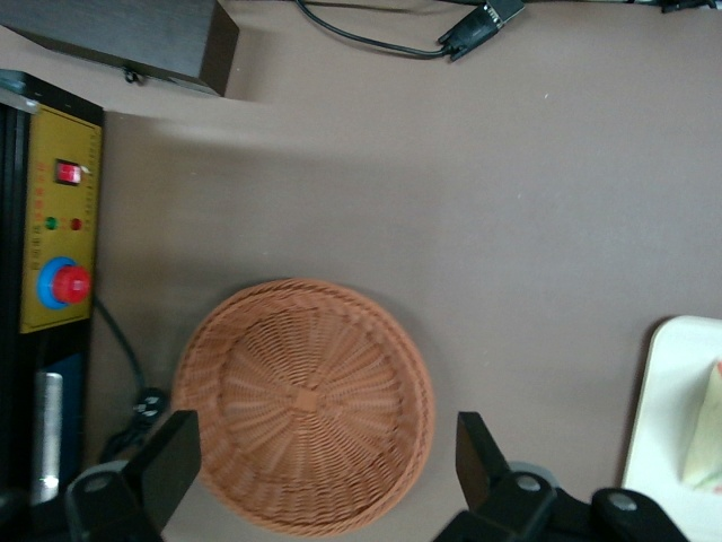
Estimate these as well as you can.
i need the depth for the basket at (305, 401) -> 0.518 metres
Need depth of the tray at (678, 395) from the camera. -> 0.493 metres
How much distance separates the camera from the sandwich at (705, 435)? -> 0.492 metres
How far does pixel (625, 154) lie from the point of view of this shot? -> 0.480 metres
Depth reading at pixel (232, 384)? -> 0.526 metres
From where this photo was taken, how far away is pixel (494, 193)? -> 0.495 metres
